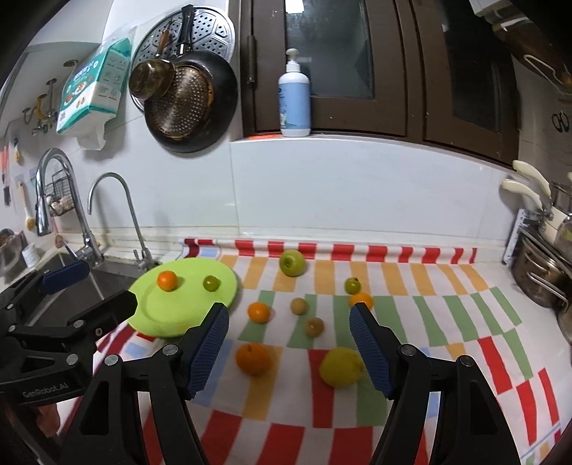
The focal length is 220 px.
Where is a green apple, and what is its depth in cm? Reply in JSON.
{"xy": [292, 263], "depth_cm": 39.5}
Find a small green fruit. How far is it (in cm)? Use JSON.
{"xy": [211, 283], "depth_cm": 36.3}
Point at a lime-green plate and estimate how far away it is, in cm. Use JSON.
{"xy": [171, 311], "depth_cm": 32.1}
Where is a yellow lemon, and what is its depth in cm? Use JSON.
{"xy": [340, 367], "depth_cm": 20.3}
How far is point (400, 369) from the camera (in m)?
0.065
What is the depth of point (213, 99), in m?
0.311
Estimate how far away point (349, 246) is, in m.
0.436
